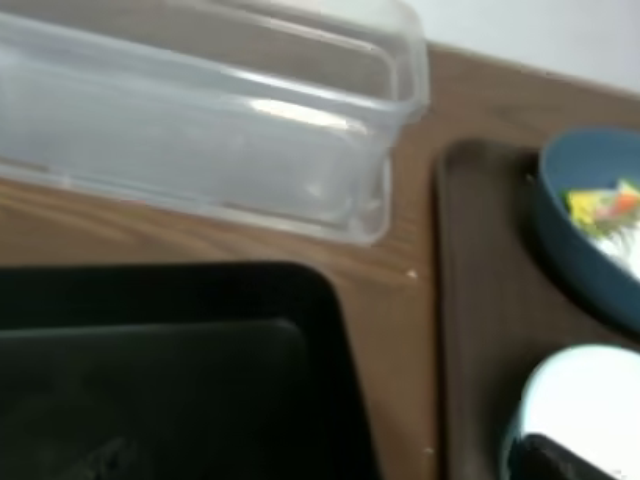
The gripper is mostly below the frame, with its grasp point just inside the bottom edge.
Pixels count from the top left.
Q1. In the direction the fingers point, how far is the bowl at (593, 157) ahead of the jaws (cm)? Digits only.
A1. 32.4

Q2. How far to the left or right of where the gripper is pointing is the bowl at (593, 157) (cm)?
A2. right 20.9

